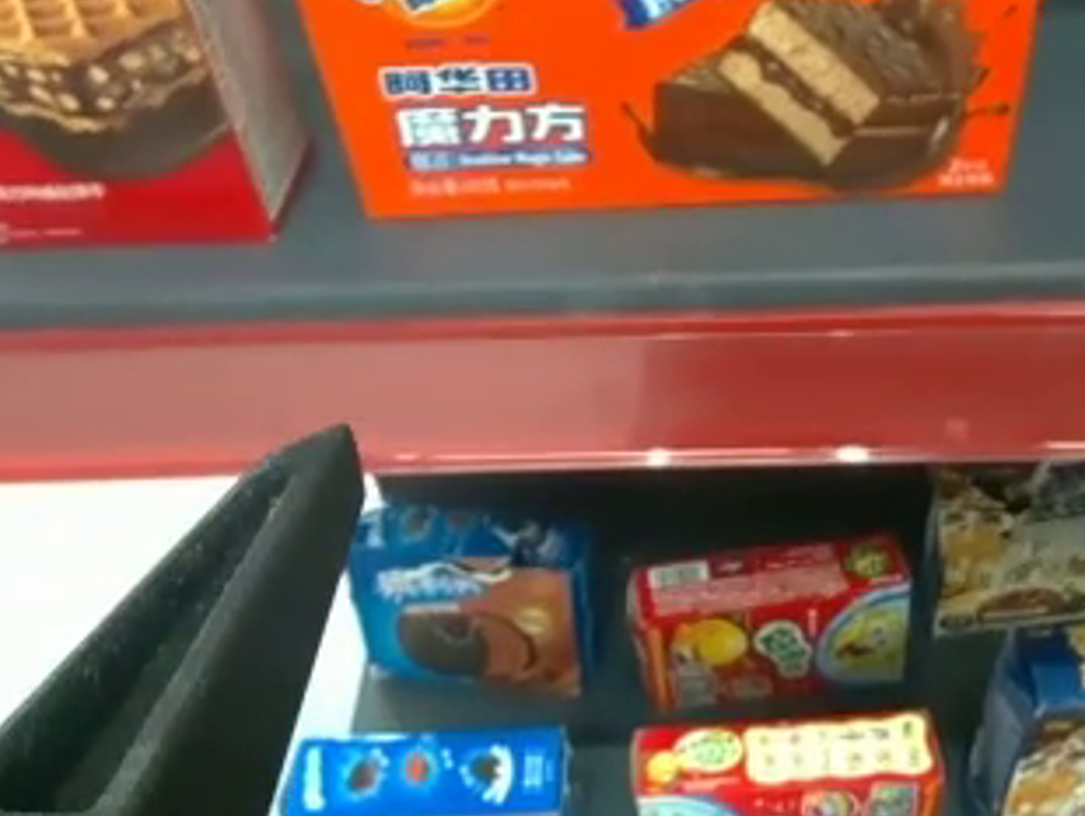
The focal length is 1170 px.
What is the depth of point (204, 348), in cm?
27.9
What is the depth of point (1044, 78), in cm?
33.6
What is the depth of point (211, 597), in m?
0.101
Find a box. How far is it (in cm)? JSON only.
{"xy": [708, 50], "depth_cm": 26.3}
